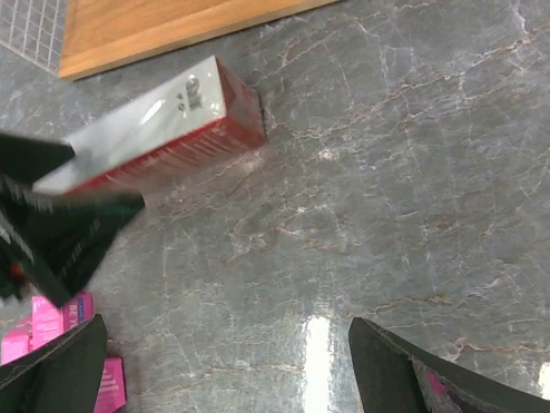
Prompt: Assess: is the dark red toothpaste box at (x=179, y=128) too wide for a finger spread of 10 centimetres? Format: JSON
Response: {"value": false}

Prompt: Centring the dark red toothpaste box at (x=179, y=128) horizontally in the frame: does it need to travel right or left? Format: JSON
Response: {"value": "right"}

